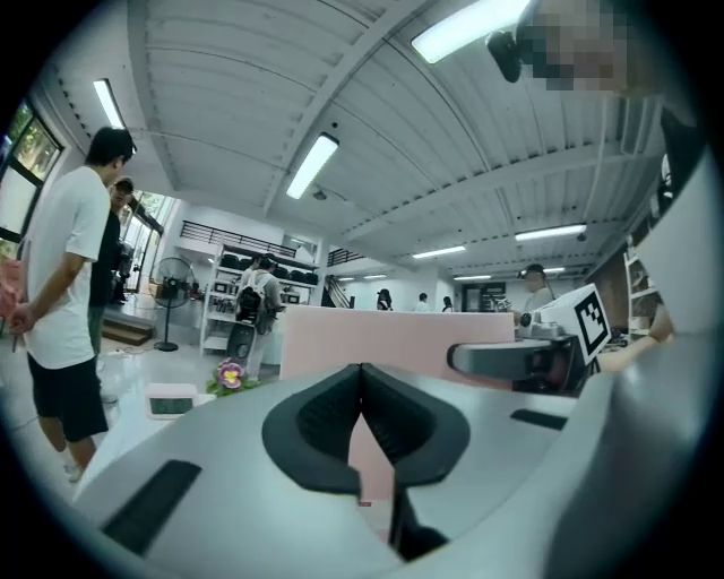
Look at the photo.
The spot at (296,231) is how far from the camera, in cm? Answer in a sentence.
The spot at (296,231) appears at a camera distance of 349.4 cm.
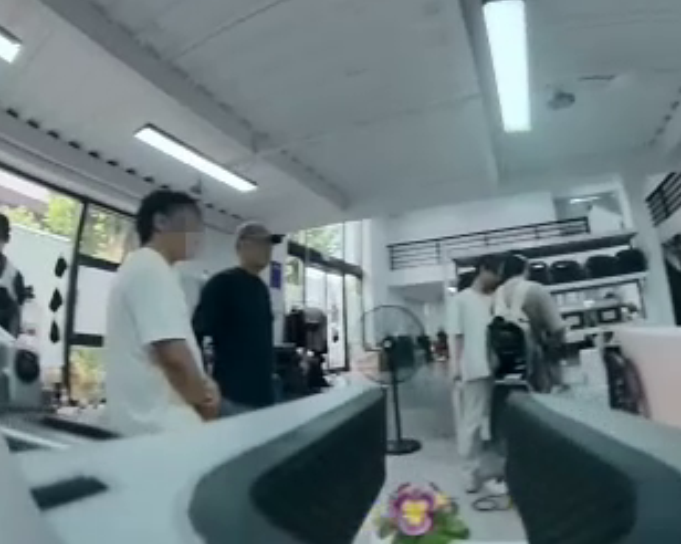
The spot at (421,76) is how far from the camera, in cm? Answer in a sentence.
The spot at (421,76) appears at a camera distance of 205.7 cm.
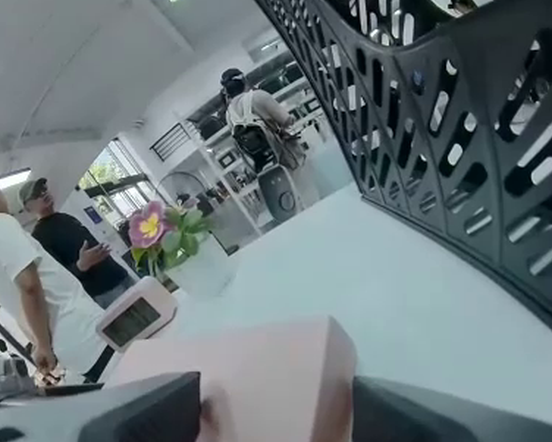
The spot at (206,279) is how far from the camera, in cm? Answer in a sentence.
The spot at (206,279) appears at a camera distance of 27.0 cm.
